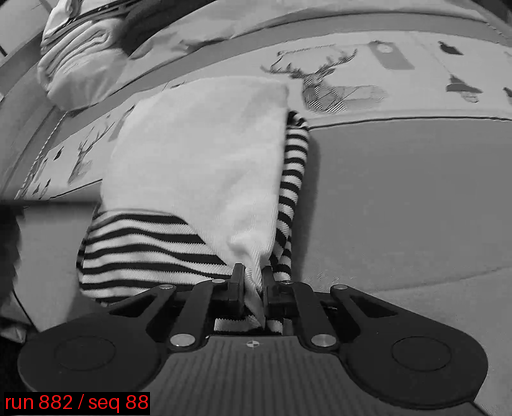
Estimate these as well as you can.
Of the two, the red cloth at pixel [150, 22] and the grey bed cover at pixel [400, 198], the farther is the red cloth.
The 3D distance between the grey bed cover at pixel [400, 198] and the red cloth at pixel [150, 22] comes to 900 millimetres.
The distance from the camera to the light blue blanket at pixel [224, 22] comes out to 544 millimetres.
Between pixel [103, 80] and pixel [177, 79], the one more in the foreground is pixel [177, 79].
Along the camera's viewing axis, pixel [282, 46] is 429 millimetres out.
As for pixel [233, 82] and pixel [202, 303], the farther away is pixel [233, 82].
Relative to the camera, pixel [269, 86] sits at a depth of 219 millimetres.
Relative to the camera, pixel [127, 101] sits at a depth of 585 millimetres.
